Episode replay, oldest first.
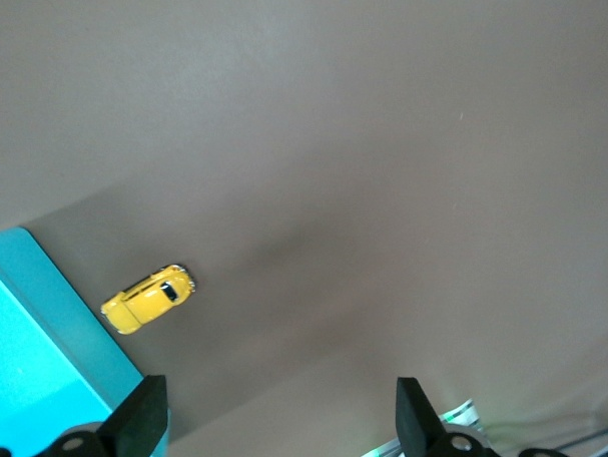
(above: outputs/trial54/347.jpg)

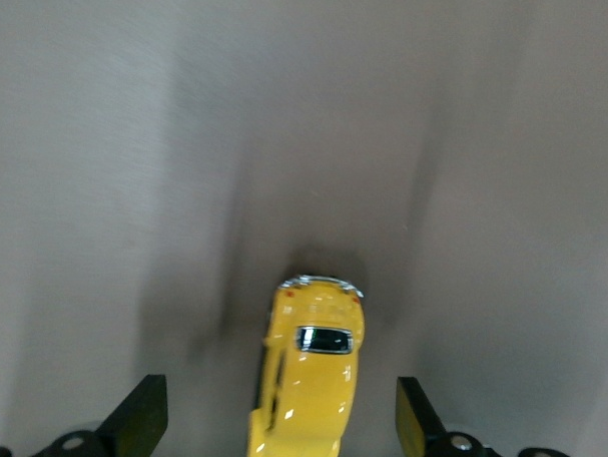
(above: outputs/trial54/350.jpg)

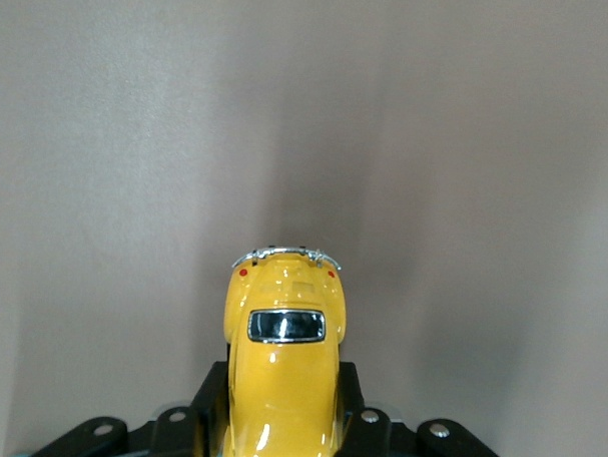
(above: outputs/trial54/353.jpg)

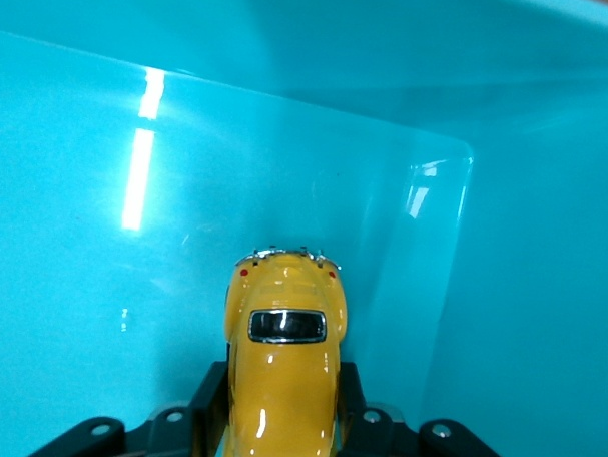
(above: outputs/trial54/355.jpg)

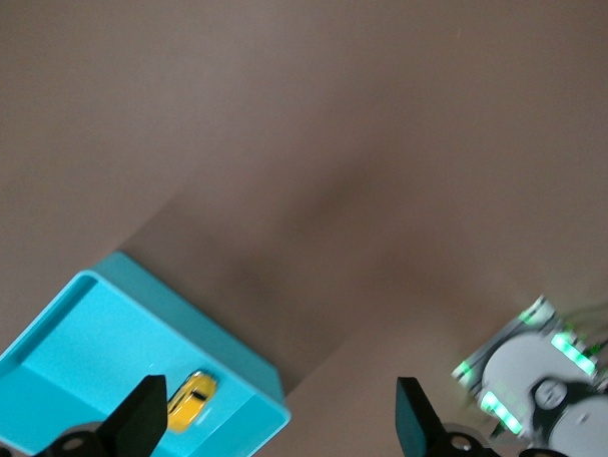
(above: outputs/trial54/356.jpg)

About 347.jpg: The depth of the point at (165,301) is 44.8cm.
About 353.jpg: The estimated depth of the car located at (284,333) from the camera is 13.1cm.
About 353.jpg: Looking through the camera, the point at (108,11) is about 20.5cm away.
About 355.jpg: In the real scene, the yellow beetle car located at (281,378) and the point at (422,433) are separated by 4.7cm, point to point.
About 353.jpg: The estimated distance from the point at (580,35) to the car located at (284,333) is 27.0cm.
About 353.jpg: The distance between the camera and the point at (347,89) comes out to 23.1cm.
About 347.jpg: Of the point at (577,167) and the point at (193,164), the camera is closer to the point at (193,164).
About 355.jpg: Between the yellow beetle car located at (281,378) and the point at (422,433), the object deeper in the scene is the yellow beetle car located at (281,378).
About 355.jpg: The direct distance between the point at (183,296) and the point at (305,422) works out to 7.8cm.
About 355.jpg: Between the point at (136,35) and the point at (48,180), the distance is 7.2cm.
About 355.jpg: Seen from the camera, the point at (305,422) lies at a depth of 12.8cm.
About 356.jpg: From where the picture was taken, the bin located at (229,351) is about 52.4cm away.
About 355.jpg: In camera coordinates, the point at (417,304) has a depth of 19.6cm.
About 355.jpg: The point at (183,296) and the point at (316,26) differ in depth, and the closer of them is the point at (316,26).
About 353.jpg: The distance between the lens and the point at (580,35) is 24.8cm.
